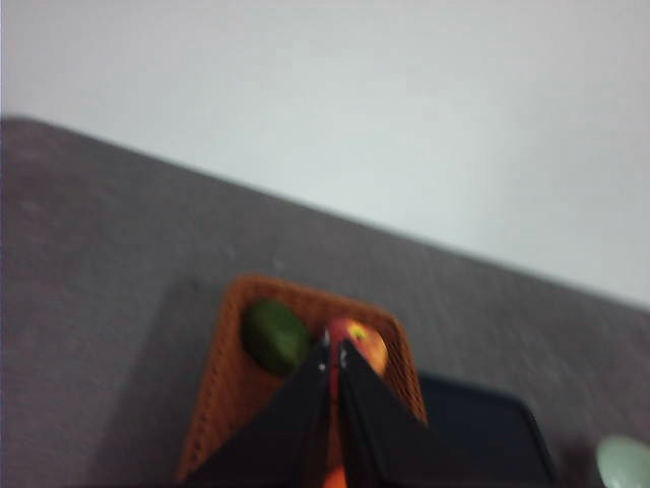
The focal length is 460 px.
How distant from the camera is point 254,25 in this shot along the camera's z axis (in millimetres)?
642

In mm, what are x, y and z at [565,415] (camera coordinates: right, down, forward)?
(289, 219, 592)

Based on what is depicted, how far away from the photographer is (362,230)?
2.655 ft

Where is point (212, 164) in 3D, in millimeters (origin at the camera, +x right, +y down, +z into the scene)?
(-205, -130, 757)

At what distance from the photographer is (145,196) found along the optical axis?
64.8cm

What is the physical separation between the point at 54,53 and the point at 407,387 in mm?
655

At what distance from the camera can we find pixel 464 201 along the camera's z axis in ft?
2.672

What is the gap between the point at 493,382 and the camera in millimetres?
594

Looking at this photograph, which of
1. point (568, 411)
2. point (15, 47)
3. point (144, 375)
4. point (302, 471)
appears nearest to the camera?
point (302, 471)

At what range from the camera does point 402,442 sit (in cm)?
7.8

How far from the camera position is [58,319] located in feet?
1.418

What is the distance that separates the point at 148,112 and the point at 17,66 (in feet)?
0.608

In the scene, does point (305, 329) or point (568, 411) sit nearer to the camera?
point (305, 329)

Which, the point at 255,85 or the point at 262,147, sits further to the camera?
the point at 262,147

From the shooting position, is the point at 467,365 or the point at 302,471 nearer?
the point at 302,471

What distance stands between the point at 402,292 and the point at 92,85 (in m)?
0.549

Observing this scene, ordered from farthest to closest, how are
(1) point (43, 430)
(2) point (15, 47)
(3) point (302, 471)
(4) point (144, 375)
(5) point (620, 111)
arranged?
1. (5) point (620, 111)
2. (2) point (15, 47)
3. (4) point (144, 375)
4. (1) point (43, 430)
5. (3) point (302, 471)

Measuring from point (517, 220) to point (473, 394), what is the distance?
39.7 cm

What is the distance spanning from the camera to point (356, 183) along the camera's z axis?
30.99 inches

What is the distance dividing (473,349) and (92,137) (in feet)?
2.154

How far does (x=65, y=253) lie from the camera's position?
0.503m

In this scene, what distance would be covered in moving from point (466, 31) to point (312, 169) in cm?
30.7

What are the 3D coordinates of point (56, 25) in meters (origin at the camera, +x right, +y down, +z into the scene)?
(-0.387, -0.299, 0.634)
